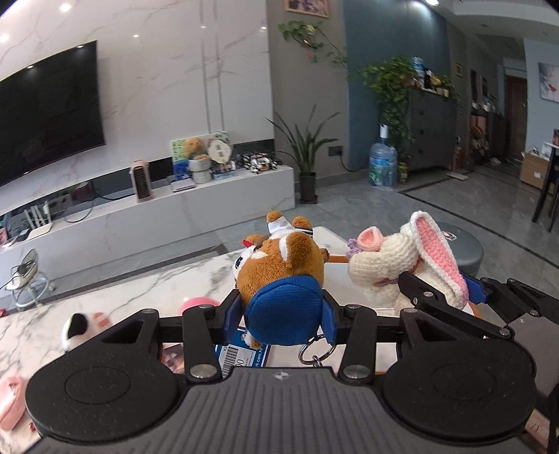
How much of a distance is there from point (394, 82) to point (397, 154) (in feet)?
2.331

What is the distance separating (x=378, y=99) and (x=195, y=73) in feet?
5.663

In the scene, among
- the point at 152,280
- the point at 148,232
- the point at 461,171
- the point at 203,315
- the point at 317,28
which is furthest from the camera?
the point at 461,171

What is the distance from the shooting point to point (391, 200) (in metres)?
1.966

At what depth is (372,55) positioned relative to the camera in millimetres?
1960

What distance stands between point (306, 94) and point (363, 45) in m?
0.864

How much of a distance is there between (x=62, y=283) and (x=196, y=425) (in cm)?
176.8

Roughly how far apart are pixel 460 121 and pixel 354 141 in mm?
2496

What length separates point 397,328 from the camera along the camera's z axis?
89mm

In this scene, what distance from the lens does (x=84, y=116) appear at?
1.075 metres

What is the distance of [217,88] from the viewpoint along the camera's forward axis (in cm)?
151.4

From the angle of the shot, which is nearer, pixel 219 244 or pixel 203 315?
pixel 203 315

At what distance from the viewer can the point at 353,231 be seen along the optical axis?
5.102ft

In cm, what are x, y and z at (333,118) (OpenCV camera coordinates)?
(45.1, -100.3, 206.7)

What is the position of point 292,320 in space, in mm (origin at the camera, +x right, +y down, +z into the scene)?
(5, 43, 123)

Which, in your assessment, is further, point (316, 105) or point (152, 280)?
point (316, 105)

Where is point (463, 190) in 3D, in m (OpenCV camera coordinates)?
(1.864, -0.449, 2.173)

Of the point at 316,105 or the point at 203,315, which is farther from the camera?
the point at 316,105

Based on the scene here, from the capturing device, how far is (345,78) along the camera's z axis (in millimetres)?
1949

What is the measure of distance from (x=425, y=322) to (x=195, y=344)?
0.270 feet

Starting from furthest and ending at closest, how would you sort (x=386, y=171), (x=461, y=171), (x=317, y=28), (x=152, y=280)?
(x=461, y=171) > (x=386, y=171) > (x=317, y=28) > (x=152, y=280)

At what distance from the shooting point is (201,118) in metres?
1.555

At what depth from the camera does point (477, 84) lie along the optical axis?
3.137 m
